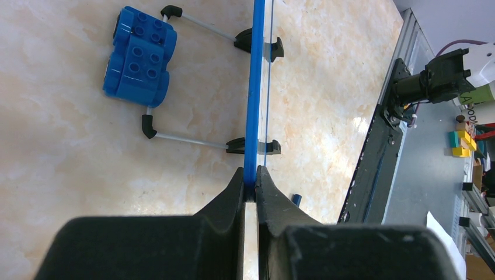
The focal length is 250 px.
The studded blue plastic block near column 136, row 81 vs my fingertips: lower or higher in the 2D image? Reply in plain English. In the 2D image, the studded blue plastic block near column 136, row 81 appears higher than the fingertips.
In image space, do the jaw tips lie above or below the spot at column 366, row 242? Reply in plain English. The jaw tips appear above the spot at column 366, row 242 in the picture.
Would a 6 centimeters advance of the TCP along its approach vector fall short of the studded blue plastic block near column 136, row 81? yes
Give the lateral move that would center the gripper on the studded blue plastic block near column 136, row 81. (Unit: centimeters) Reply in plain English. 10.8 centimeters to the left or so.
